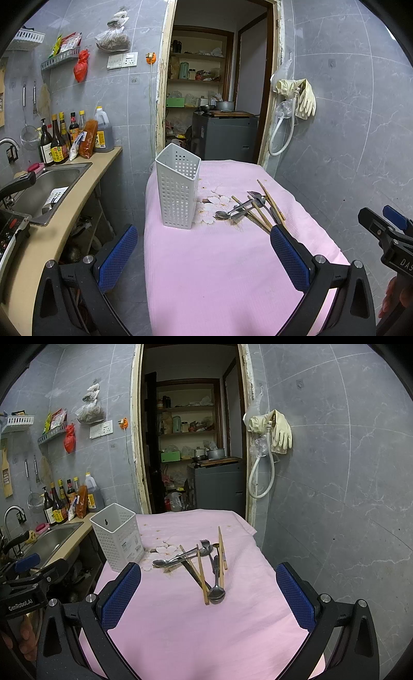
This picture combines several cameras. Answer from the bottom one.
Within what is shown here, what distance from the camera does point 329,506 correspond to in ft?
1.666

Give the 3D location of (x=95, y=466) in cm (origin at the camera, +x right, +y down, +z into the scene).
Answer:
(-71.2, -32.7, 78.7)

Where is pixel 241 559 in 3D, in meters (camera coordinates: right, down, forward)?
(0.094, 0.110, 0.418)

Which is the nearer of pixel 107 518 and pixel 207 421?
pixel 107 518

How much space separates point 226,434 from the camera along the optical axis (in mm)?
1830

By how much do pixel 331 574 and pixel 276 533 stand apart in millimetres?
521

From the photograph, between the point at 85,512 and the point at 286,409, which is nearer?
the point at 286,409

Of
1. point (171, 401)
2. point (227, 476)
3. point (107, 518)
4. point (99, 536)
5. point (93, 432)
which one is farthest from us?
point (171, 401)

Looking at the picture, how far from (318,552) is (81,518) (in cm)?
129.3

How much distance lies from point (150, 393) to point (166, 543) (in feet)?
5.658

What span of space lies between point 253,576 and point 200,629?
0.183 m

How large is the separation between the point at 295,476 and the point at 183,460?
1.687 meters

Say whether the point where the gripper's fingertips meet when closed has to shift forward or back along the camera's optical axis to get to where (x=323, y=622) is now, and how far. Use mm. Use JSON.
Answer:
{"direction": "back", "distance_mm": 85}

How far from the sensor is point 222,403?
1.691 metres

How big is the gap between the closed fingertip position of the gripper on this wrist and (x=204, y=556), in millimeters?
330

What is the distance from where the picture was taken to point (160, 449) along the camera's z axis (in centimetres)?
200.2

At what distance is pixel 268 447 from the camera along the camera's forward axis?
754 millimetres

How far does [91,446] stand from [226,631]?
112.6 centimetres

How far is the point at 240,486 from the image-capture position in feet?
4.582

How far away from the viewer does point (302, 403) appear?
0.496 metres

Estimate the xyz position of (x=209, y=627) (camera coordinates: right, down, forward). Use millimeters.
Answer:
(3, 206, 253)

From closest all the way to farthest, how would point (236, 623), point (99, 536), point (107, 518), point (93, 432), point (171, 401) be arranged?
1. point (236, 623)
2. point (99, 536)
3. point (107, 518)
4. point (93, 432)
5. point (171, 401)

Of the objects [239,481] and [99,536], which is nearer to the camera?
[99,536]

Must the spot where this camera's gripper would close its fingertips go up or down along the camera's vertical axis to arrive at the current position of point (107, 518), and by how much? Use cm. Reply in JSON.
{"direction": "up", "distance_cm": 3.9}

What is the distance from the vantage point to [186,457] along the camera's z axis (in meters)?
2.034

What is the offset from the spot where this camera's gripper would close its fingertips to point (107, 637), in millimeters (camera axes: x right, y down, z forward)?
(-42, 11, -88)

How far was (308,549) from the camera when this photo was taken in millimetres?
667
